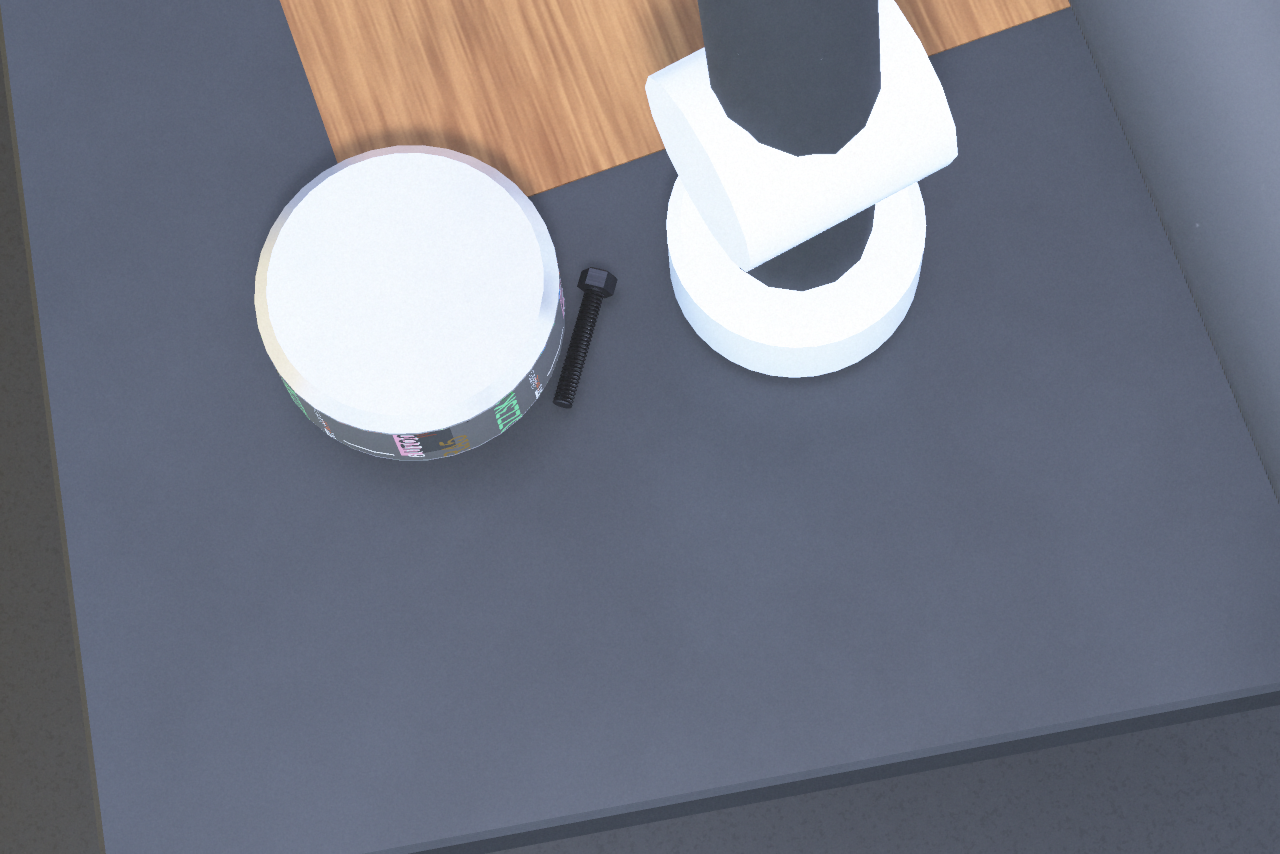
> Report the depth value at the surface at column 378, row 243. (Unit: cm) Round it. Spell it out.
Seventy-seven centimetres
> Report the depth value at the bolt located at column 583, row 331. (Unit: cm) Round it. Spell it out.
Seventy-nine centimetres
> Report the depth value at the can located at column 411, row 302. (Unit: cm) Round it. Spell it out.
Seventy-six centimetres
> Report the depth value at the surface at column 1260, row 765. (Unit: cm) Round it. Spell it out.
One hundred forty-three centimetres
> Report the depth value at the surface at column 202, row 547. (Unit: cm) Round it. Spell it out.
Seventy-eight centimetres
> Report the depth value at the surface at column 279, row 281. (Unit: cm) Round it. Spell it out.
Seventy-seven centimetres
